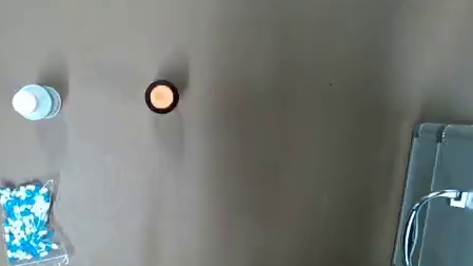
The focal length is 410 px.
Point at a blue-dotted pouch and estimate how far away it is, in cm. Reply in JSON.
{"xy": [34, 245], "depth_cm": 61.9}
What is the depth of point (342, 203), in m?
0.641
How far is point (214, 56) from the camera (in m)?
0.596
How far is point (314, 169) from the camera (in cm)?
63.0
